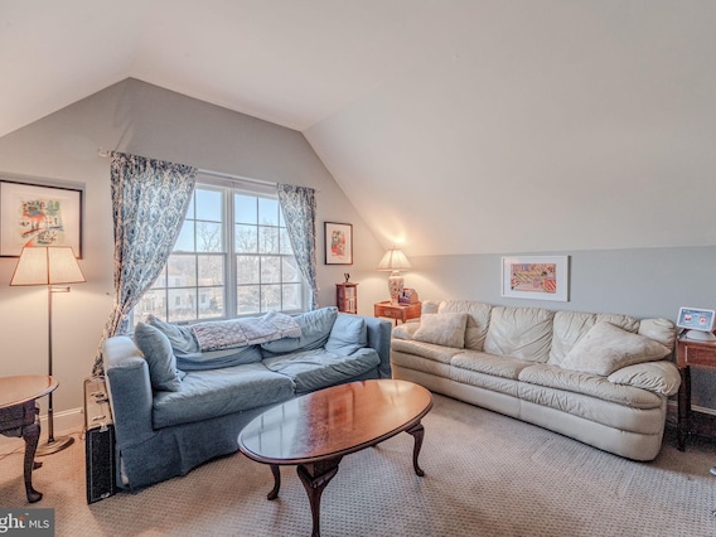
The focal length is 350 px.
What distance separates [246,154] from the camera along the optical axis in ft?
12.2

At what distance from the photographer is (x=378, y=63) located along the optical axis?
2.63 metres

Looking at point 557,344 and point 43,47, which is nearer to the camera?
point 43,47

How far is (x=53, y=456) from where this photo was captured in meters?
2.46

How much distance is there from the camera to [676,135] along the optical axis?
220 cm

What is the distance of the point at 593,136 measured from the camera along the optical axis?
8.11 ft

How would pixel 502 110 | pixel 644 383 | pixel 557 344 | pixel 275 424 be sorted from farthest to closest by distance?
pixel 557 344 → pixel 502 110 → pixel 644 383 → pixel 275 424

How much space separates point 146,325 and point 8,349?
1.08m

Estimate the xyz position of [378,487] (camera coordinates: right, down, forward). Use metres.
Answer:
(0.12, 1.27, 2.02)

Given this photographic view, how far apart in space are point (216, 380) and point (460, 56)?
112 inches

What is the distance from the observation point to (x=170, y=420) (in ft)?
7.17

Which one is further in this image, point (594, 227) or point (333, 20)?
point (594, 227)

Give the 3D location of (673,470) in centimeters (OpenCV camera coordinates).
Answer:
(196, 125, 210)

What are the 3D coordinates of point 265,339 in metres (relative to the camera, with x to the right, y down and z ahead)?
(-0.84, 0.65, 3.23)

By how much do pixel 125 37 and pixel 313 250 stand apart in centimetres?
243

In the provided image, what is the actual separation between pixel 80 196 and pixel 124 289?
806 millimetres

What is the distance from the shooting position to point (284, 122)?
394 centimetres

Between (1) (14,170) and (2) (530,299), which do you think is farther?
(2) (530,299)

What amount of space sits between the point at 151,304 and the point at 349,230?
2.37 meters

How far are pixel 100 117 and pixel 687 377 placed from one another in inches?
191

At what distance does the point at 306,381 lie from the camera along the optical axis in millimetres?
2820

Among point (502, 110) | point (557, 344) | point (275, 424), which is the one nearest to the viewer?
point (275, 424)

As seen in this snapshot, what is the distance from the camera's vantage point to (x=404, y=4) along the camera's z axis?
200cm
